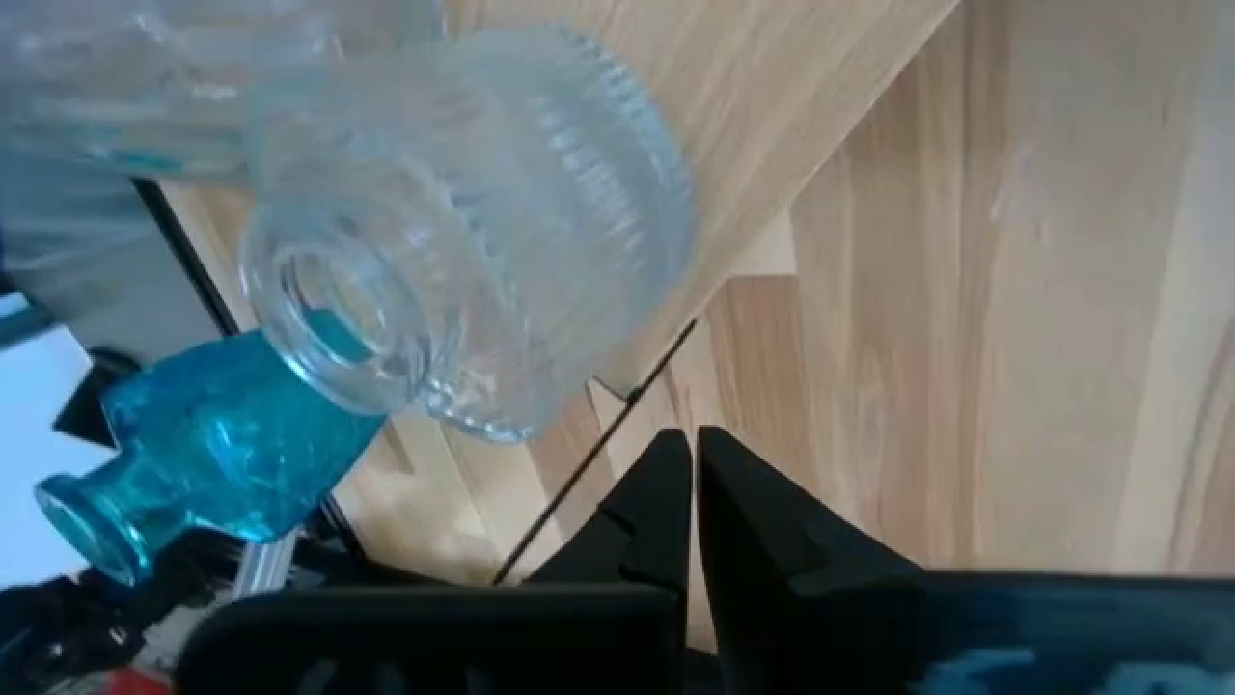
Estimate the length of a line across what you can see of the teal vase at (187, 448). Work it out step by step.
Real size ~ 8.5 cm
Opposite edges: (115, 387), (284, 531)
Apparent size = sqrt((284 - 115)**2 + (531 - 387)**2) = 222 px
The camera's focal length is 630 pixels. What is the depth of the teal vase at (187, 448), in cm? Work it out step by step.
Distance from the camera = focal length * real size / apparent size = 630 * 8.5 / 222 = 24.1 cm
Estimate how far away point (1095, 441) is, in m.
0.177
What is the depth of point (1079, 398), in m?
0.173
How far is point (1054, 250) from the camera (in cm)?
15.6
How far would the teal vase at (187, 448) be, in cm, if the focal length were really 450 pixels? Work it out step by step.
Distance from the camera = focal length * real size / apparent size = 450 * 8.5 / 222 = 17.2 cm
